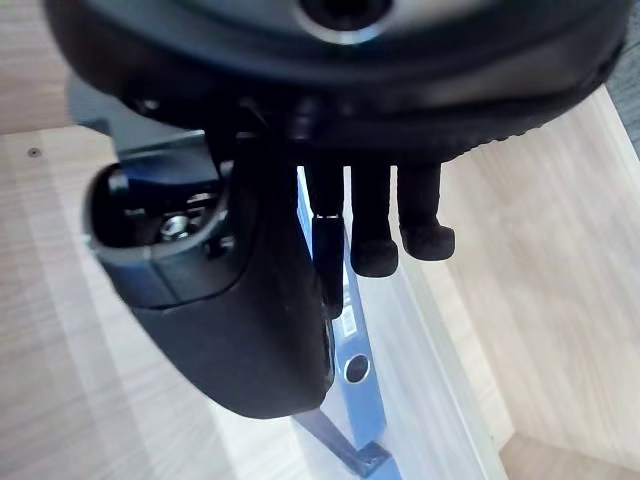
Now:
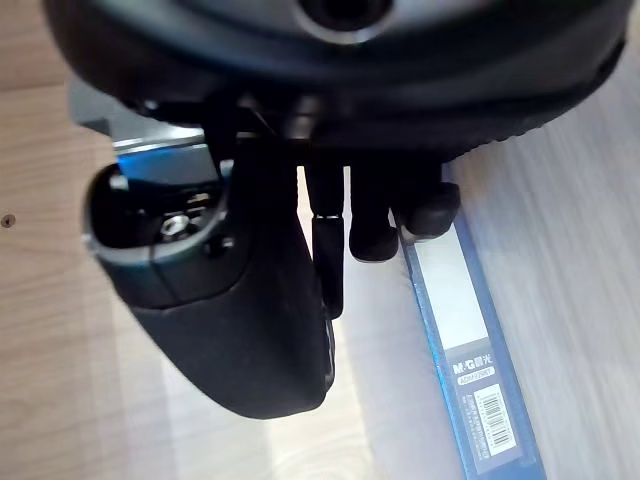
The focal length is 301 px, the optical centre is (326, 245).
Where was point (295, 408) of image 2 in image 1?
on the gripper
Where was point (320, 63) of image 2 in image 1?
on the gripper
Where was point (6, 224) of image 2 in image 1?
out of view
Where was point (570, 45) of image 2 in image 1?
on the gripper
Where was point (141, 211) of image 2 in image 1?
on the gripper
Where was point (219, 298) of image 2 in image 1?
on the gripper
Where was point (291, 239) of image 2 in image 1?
on the gripper
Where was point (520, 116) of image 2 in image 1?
on the gripper
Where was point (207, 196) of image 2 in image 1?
on the gripper
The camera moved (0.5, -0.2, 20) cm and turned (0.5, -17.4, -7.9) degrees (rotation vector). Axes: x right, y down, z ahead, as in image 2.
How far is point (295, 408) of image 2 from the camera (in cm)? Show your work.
In image 1: it moves with the camera, so can't triangulate
Depth by eye ≈ 8.4 cm
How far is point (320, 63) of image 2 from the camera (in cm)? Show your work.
In image 1: it moves with the camera, so can't triangulate
Depth by eye ≈ 3.9 cm
